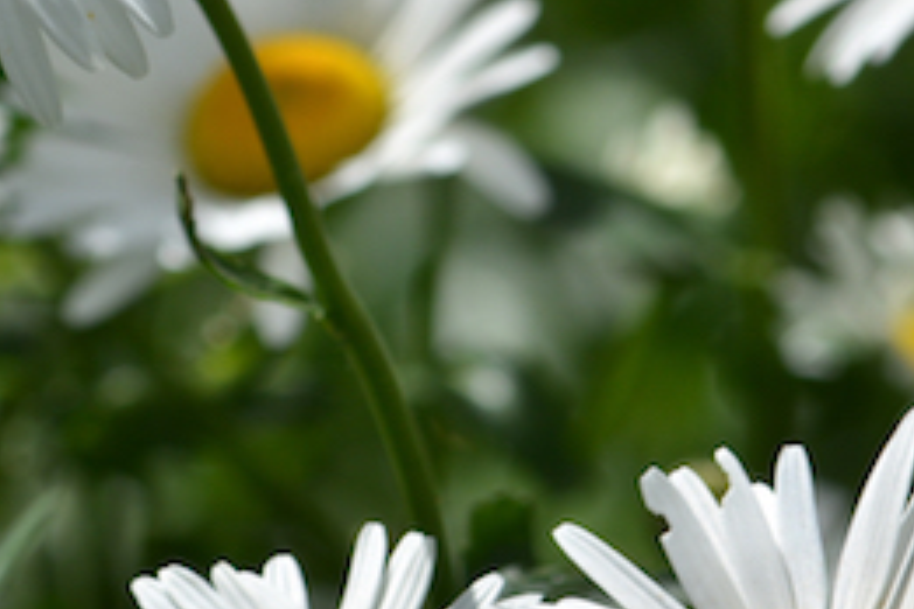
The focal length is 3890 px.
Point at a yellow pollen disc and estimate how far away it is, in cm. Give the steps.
Pixel: (306, 103)
Opposite edges: (190, 155), (379, 71)
Span in the image = √((379 − 190)² + (155 − 71)²) = 207 px
Real span ≈ 2.3 cm
Distance = focal length × real span ÷ span in the image = 3890 × 2.3 ÷ 207 = 43.2 cm
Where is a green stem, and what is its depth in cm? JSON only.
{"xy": [330, 271], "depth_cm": 34.2}
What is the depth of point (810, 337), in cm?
49.4
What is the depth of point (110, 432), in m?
0.438
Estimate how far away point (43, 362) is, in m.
0.473
